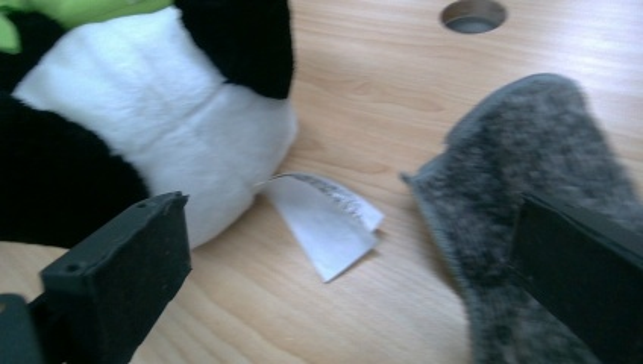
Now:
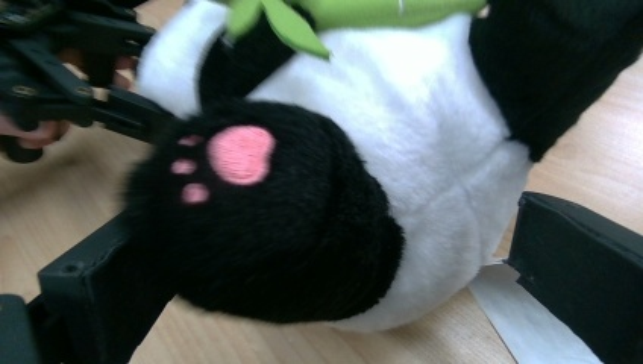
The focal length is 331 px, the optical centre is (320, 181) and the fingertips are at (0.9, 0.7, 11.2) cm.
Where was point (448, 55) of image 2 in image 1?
[163, 29]
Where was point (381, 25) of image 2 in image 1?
[120, 15]
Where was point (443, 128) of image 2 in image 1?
[153, 85]
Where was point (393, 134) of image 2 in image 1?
[107, 97]
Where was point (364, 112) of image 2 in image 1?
[82, 85]
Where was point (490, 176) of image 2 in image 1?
[214, 114]
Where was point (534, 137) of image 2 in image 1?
[245, 77]
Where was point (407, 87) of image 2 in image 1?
[115, 60]
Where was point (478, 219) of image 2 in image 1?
[214, 148]
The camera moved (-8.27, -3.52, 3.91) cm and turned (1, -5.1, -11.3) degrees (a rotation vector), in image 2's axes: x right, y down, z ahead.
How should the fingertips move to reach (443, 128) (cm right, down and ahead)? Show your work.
In image 1: (153, 85)
Lens distortion: small
Corrected for the turn = (153, 85) rotated by (-1, 5.1, 11.3) degrees = (209, 68)
Parallax in x = 209 − 443 = -234 px
Pixels from centre = 209 − 320 = -111 px
Depth = (focal length × move right − pixels from centre × move ahead) / parallax = (331 × (-8.27) − (-111) × 3.91) / (-234) = (-2737.37 − (-434.01)) / (-234) = -2303.36 / (-234) = 9.8 cm
Right of the camera = (x − centre x) × depth / focal length = (443 − 320) × 9.8 / 331 = 3.6 cm
Down from the camera = (y − centre y) × depth / focal length = (128 − 181) × 9.8 / 331 = -1.6 cm
From the fingertips = (right, down, depth) − fingertips = (3.6, -1.6, 9.8) − (0.9, 0.7, 11.2) = (2.7, -2.3, -1.4) cm
Would the fingertips close on that exact spot? no
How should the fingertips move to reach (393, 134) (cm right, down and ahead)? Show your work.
In image 1: (107, 97)
Lens distortion: small
Corrected for the turn = (107, 97) rotated by (-1, 5.1, 11.3) degrees = (166, 72)
Parallax in x = 166 − 393 = -227 px
Pixels from centre = 166 − 320 = -154 px
Depth = (focal length × move right − pixels from centre × move ahead) / parallax = (331 × (-8.27) − (-154) × 3.91) / (-227) = (-2737.37 − (-602.14)) / (-227) = -2135.23 / (-227) = 9.4 cm
Right of the camera = (x − centre x) × depth / focal length = (393 − 320) × 9.4 / 331 = 2.1 cm
Down from the camera = (y − centre y) × depth / focal length = (134 − 181) × 9.4 / 331 = -1.3 cm
From the fingertips = (right, down, depth) − fingertips = (2.1, -1.3, 9.4) − (0.9, 0.7, 11.2) = (1.2, -2.0, -1.8) cm
Would the fingertips close on that exact spot? no
